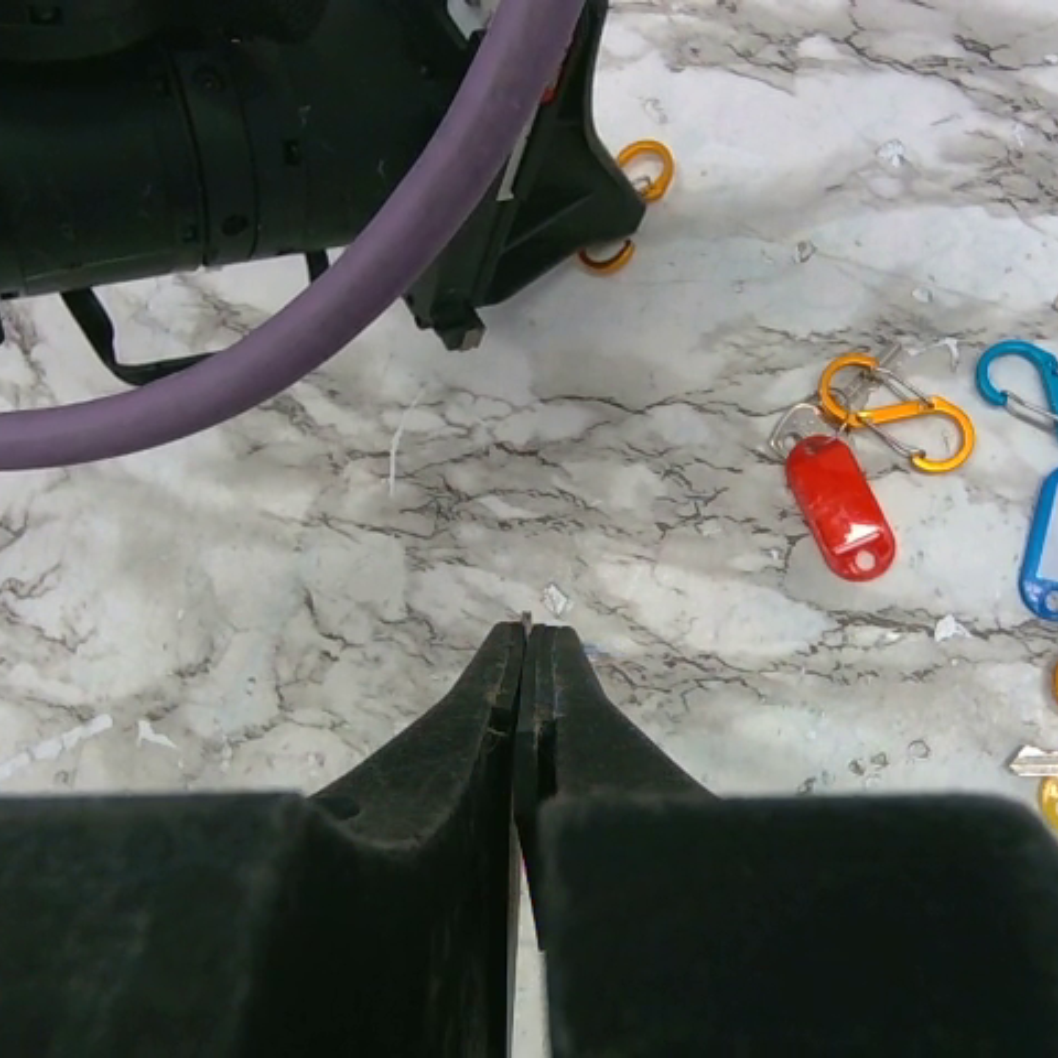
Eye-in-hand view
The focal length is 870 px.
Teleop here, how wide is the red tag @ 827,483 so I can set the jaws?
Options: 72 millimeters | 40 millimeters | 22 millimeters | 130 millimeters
22 millimeters
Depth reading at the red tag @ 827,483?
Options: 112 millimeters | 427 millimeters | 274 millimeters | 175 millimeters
274 millimeters
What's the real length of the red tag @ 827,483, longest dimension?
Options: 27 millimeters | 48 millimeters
48 millimeters
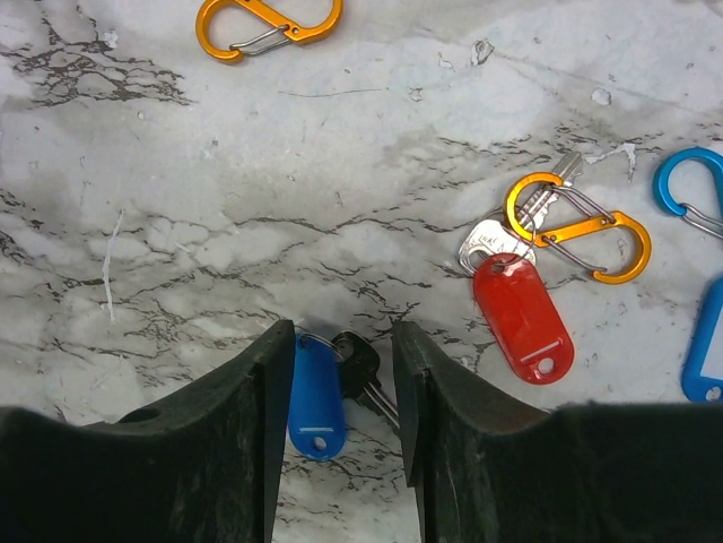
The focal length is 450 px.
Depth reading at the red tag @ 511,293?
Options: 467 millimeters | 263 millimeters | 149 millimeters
149 millimeters
